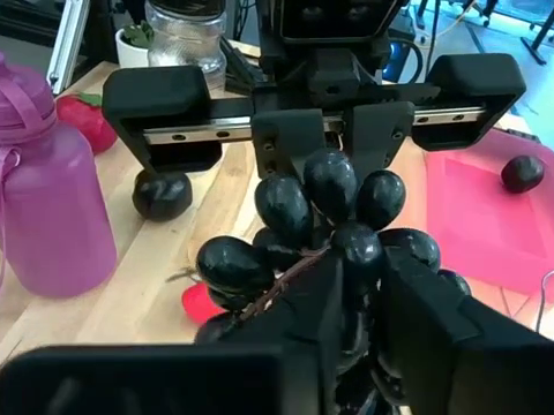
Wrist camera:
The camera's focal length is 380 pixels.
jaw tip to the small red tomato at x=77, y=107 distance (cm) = 42
